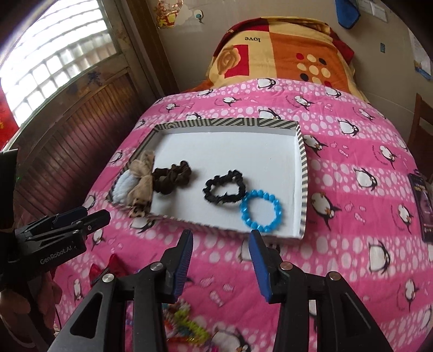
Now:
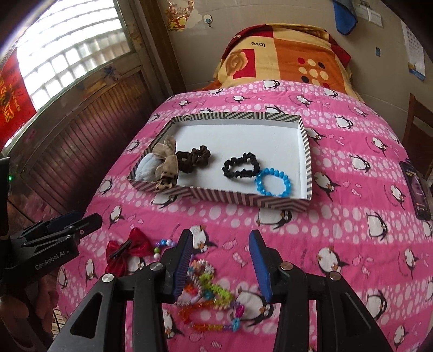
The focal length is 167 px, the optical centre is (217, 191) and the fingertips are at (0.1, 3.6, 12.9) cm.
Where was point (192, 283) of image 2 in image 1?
[167, 320]
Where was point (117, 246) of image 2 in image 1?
[99, 271]
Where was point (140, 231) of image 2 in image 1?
[119, 259]
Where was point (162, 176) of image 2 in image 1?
[134, 203]
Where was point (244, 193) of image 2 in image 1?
[222, 228]
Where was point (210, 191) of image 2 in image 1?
[185, 222]
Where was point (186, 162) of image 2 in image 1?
[164, 181]
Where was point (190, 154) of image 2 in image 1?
[169, 171]
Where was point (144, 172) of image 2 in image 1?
[120, 194]
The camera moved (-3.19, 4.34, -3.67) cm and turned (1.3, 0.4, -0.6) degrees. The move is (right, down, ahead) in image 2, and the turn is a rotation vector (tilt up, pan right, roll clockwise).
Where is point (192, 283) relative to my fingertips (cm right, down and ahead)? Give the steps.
Match in image 1: (167, 320)
Lens distortion: too large to triangulate
Depth ≈ 19.4 cm
Right of the camera ≈ -3.4 cm
Down from the camera ≈ 12.0 cm
From the fingertips = (right, down, depth) - fingertips = (-3.4, 12.0, 19.4) - (0.1, 3.6, 12.9) = (-3.5, 8.4, 6.5) cm
If I closed now, would that point be between the fingertips? no
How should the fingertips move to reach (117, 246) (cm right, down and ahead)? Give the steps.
Match in image 1: (99, 271)
Lens distortion: too large to triangulate
Depth ≈ 23.6 cm
Right of the camera ≈ -17.1 cm
Down from the camera ≈ 9.3 cm
From the fingertips = (right, down, depth) - fingertips = (-17.1, 9.3, 23.6) - (0.1, 3.6, 12.9) = (-17.2, 5.7, 10.7) cm
If I closed now, would that point be between the fingertips? no
